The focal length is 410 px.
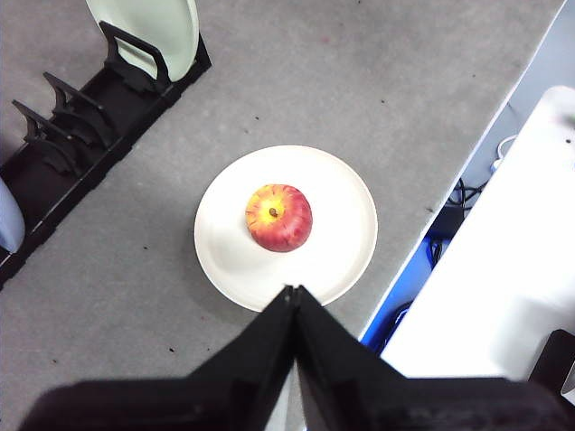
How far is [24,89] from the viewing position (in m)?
0.603

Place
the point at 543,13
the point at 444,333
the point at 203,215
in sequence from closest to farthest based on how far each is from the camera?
the point at 444,333, the point at 203,215, the point at 543,13

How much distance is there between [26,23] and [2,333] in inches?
19.39

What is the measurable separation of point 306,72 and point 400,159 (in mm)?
181

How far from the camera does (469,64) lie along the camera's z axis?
541mm

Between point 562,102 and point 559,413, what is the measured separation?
22.48 inches

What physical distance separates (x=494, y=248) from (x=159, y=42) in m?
0.473

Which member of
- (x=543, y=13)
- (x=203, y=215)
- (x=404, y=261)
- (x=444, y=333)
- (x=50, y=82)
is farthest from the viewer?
(x=543, y=13)

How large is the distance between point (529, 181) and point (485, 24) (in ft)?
0.810

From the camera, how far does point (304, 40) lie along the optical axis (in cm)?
58.4

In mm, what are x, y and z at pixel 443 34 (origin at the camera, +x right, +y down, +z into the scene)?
(215, -250, 566)

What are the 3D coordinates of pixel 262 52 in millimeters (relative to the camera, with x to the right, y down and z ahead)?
(-35, -230, 582)

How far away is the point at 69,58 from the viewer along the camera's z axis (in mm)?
620

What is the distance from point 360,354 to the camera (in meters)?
0.086

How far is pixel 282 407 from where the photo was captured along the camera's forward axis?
0.330 feet

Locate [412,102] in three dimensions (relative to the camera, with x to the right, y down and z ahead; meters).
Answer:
(0.160, -0.145, 0.525)

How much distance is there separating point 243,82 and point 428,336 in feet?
1.296

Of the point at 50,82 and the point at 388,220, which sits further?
the point at 50,82

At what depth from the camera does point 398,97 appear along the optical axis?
0.530 m

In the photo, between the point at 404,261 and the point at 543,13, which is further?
the point at 543,13

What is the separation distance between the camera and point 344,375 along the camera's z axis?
0.256 ft

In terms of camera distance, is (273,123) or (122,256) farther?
(273,123)

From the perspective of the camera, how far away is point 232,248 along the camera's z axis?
461mm
